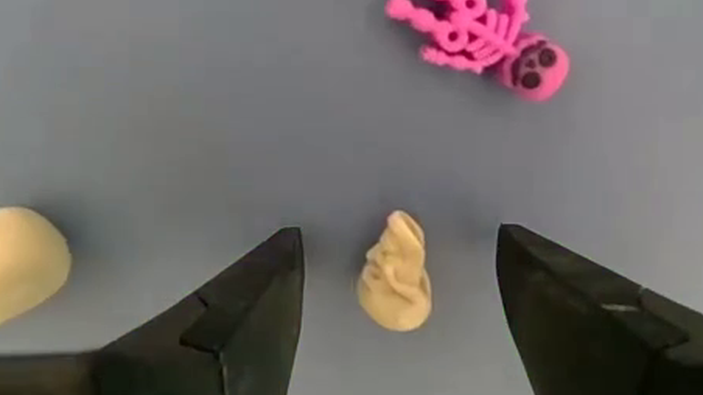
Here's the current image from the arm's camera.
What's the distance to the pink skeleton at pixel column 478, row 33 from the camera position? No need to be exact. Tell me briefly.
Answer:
Maybe 87 mm.
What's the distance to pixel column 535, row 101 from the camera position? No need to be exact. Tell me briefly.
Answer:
Maybe 102 mm.
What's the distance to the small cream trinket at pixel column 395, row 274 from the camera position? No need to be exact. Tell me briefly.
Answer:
Maybe 103 mm.
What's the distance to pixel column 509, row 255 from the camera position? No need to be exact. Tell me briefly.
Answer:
Maybe 100 mm.
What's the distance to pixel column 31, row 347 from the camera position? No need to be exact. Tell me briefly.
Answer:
Maybe 117 mm.
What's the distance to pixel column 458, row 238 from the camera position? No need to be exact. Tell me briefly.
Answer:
Maybe 113 mm.
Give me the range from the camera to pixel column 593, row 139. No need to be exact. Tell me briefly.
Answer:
Roughly 106 mm from the viewpoint.
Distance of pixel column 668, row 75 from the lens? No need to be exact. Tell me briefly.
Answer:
Depth: 102 mm.
